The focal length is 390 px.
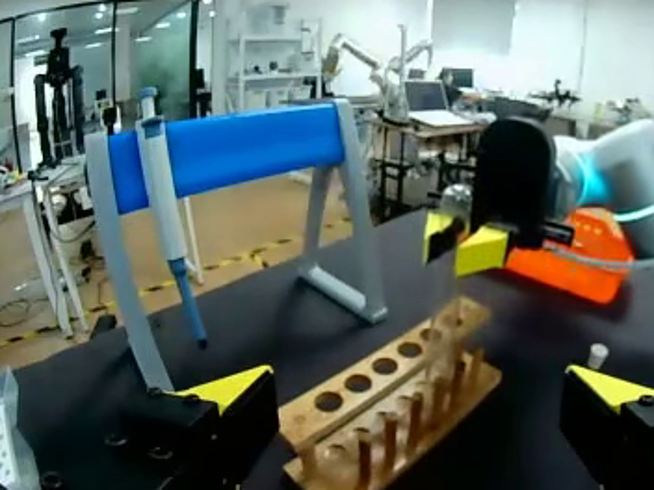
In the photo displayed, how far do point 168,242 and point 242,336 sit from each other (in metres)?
0.210

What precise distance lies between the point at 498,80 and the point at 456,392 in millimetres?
5736

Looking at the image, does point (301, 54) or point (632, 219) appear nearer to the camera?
point (632, 219)

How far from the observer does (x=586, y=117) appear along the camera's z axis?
10.961ft

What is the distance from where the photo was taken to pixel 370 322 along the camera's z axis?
50.5 centimetres

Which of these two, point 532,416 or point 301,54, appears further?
point 301,54

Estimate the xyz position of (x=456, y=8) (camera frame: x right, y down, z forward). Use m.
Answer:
(1.830, -3.708, 5.104)

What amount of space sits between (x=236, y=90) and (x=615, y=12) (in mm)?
4803

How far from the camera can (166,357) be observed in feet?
1.470

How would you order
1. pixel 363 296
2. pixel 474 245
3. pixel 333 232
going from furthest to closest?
pixel 333 232 → pixel 363 296 → pixel 474 245

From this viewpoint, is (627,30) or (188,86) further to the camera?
(188,86)

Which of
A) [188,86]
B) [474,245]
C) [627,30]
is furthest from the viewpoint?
[188,86]

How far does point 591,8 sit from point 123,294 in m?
5.575

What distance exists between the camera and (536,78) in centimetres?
448.3

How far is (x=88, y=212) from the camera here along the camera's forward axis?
9.066 feet

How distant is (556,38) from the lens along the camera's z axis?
4.050m

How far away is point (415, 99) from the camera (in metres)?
2.342

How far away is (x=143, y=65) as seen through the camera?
4.857 metres

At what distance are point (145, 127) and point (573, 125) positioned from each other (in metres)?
4.214

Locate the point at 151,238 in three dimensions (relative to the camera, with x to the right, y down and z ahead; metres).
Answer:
(-1.263, -0.034, 2.623)

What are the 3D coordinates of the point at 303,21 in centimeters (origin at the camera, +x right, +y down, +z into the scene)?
(-43.7, -288.4, 457.8)

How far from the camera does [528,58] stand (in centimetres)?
447.8

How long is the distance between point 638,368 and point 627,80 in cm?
494.6
